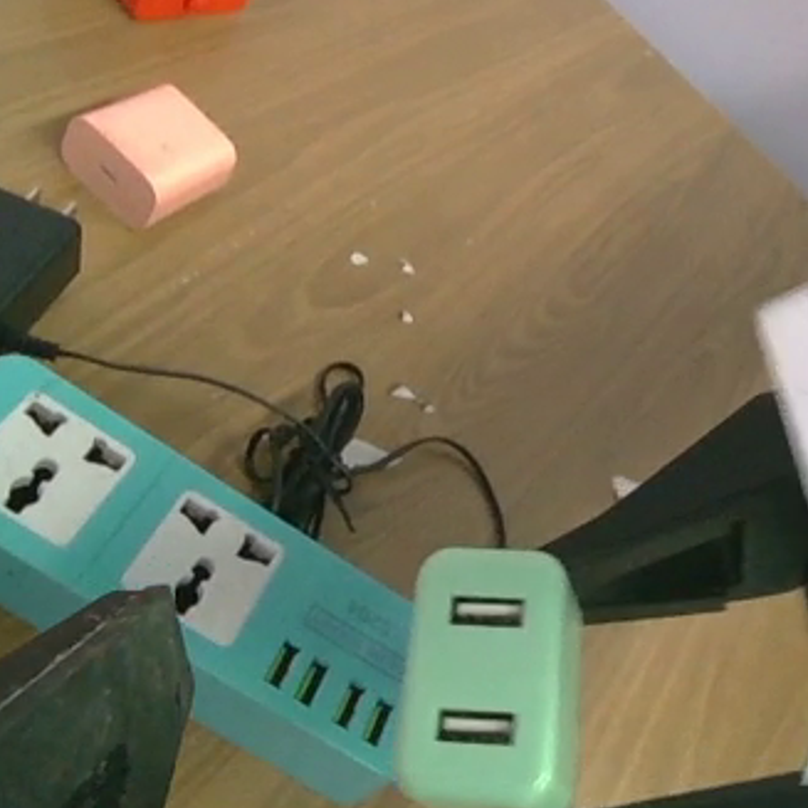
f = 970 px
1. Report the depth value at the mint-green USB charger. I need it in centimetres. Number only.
15.3
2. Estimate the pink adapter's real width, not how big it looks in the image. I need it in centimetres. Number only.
4.5
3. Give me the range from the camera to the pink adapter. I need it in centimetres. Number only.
33.8
